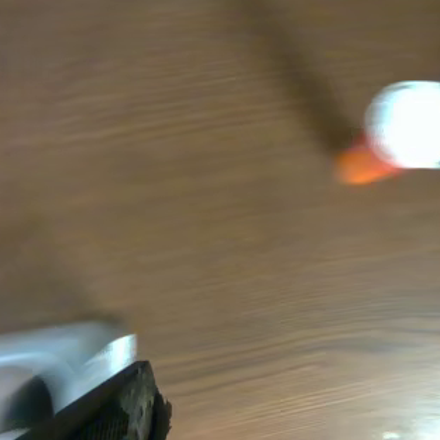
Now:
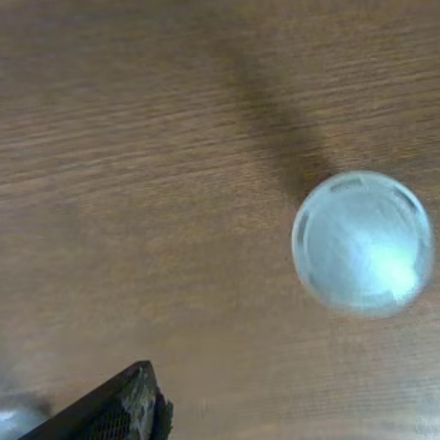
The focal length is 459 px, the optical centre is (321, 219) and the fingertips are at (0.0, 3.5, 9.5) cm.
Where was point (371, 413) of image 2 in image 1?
[381, 319]
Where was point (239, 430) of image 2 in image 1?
[274, 337]
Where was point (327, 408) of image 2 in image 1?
[346, 315]
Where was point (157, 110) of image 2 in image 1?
[213, 75]
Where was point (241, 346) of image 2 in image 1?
[278, 266]
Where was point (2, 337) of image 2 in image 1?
[79, 262]
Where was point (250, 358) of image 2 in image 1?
[285, 276]
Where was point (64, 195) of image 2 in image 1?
[133, 142]
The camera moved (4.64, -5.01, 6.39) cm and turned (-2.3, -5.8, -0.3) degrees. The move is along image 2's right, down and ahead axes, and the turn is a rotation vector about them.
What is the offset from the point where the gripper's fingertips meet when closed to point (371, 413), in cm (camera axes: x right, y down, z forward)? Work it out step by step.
Match in image 1: (381, 319)
Lens distortion: small
Corrected for the turn = (381, 319) rotated by (2.3, 5.8, 0.3) degrees = (428, 302)
Shift in y = 302 − 413 = -111 px
Pixels from centre = 302 − 219 = 83 px
Depth = (focal length × move down − pixels from centre × move ahead) / shift = (459 × (-5.01) − 83 × 6.39) / (-111) = (-2299.59 − 530.37) / (-111) = -2829.96 / (-111) = 25.5 cm
Right of the camera = (x − centre x) × depth / focal length = (371 − 321) × 25.5 / 459 = 2.8 cm
Down from the camera = (y − centre y) × depth / focal length = (413 − 219) × 25.5 / 459 = 10.8 cm
From the fingertips = (right, down, depth) − fingertips = (2.8, 10.8, 25.5) − (0.0, 3.5, 9.5) = (2.8, 7.3, 16.0) cm
Between the fingers? no
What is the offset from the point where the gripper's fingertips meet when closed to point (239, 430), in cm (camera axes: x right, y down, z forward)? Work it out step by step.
Match in image 1: (274, 337)
Lens distortion: small
Corrected for the turn = (274, 337) rotated by (2.3, 5.8, 0.3) degrees = (320, 317)
Shift in y = 317 − 430 = -113 px
Pixels from centre = 317 − 219 = 98 px
Depth = (focal length × move down − pixels from centre × move ahead) / shift = (459 × (-5.01) − 98 × 6.39) / (-113) = (-2299.59 − 626.22) / (-113) = -2925.81 / (-113) = 25.9 cm
Right of the camera = (x − centre x) × depth / focal length = (239 − 321) × 25.9 / 459 = -4.6 cm
Down from the camera = (y − centre y) × depth / focal length = (430 − 219) × 25.9 / 459 = 11.9 cm
From the fingertips = (right, down, depth) − fingertips = (-4.6, 11.9, 25.9) − (0.0, 3.5, 9.5) = (-4.6, 8.4, 16.4) cm
Between the fingers? no
